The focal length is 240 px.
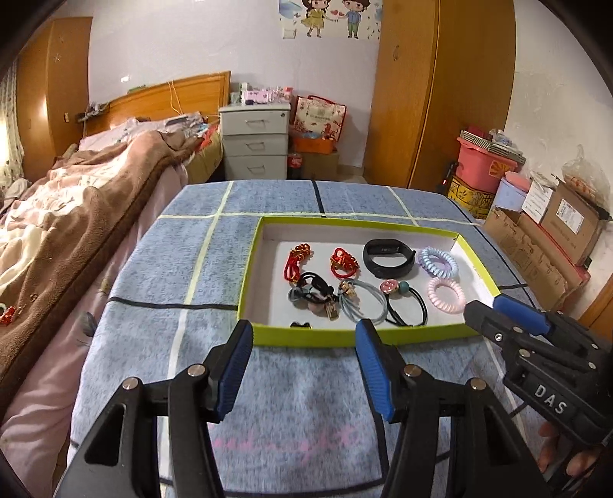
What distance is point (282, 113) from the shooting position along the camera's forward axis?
109.3 centimetres

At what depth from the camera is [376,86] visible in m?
1.272

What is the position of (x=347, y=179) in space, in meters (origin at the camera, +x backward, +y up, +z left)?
(-1.740, 0.662, -0.347)

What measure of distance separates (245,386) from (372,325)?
11.2cm

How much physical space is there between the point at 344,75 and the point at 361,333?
1855mm

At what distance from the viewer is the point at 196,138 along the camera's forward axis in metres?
1.086

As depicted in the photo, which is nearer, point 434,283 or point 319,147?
point 434,283

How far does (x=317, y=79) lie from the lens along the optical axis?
51.75 inches

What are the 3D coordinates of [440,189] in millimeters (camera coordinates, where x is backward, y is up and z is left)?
(-1031, 384, -716)

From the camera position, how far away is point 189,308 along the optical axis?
20.3 centimetres

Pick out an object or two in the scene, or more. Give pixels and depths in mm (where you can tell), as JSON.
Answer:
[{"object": "brown blanket", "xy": [77, 215]}, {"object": "wardrobe", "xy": [441, 96], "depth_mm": 729}, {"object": "grey hair tie", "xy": [362, 303]}, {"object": "blue table", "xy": [299, 398], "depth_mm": 155}, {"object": "pink spiral tie", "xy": [446, 295]}, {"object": "black wristband", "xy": [389, 257], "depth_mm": 278}]

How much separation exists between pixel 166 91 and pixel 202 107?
1.168 feet

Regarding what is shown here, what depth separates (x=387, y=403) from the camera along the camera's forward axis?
0.215 feet

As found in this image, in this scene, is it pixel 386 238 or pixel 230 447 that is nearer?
pixel 230 447

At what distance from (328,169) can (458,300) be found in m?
1.550

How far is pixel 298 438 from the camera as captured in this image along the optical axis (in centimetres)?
13.2

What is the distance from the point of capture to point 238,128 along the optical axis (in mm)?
1125

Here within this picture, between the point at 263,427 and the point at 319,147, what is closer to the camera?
the point at 263,427
